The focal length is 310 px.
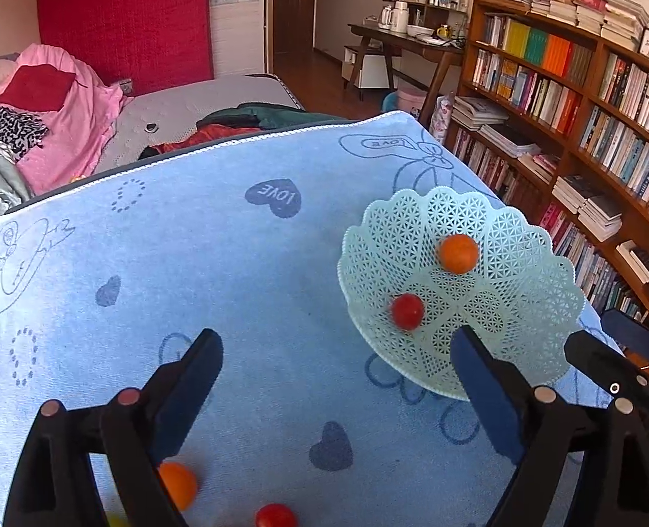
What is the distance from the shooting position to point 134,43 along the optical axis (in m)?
1.869

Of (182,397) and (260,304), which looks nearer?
(182,397)

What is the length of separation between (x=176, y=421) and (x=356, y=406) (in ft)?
0.542

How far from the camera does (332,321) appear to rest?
0.260 m

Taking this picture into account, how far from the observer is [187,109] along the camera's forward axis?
143.9cm

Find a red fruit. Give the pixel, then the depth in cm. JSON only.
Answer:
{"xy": [407, 311], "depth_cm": 23.8}

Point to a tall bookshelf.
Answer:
(620, 137)

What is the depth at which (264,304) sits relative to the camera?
26.8cm

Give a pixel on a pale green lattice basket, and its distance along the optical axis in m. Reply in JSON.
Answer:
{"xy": [518, 295], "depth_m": 0.261}

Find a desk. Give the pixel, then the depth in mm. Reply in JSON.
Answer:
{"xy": [406, 46], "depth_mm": 1499}

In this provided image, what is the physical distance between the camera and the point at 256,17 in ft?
7.816

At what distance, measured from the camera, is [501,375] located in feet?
0.258

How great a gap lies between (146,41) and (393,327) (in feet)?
10.022

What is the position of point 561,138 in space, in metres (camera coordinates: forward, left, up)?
(0.989, -1.026, 0.525)

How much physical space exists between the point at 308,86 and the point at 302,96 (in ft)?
1.129

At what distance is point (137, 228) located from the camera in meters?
0.318

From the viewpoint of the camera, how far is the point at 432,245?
302 millimetres

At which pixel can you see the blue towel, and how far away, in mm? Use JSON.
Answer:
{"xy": [238, 265], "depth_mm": 294}

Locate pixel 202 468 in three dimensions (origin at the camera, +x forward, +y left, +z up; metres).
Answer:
(0.175, 0.087, -0.146)

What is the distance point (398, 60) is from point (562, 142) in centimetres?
192.3

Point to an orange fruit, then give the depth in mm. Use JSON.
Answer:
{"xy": [458, 253], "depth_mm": 270}

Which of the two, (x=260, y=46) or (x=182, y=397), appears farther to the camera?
(x=260, y=46)

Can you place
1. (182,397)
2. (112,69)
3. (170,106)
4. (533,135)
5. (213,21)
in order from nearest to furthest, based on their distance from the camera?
(182,397)
(533,135)
(170,106)
(112,69)
(213,21)
